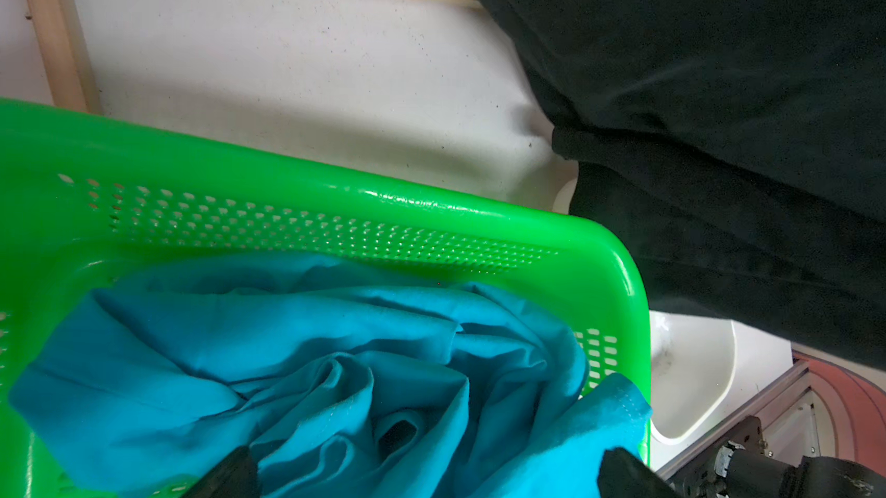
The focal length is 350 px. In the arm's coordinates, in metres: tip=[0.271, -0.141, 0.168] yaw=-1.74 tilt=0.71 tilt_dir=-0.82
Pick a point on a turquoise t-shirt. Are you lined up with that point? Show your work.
Turquoise t-shirt: pixel (301, 368)
Where the gripper would land if lowered straight down: (355, 402)
Error right in the image ~ -0.019 m
Error up in the image ~ 0.011 m
Image right, in the arm's axes = (cos(yaw), sin(yaw)) = (cos(-1.74), sin(-1.74)) = (-0.168, -0.986)
Image up, in the arm's axes = (-sin(yaw), cos(yaw)) = (0.986, -0.168)
Move = error right * image right + error up * image up = -0.019 * (-0.168, -0.986) + 0.011 * (0.986, -0.168) = (0.014, 0.017) m
Goal = tip + move = (0.271, -0.141) + (0.014, 0.017) = (0.285, -0.124) m
Length of the move = sqrt(0.014**2 + 0.017**2) = 0.022 m
Lined up (within 0.02 m)? 0.022 >= 0.02, so no
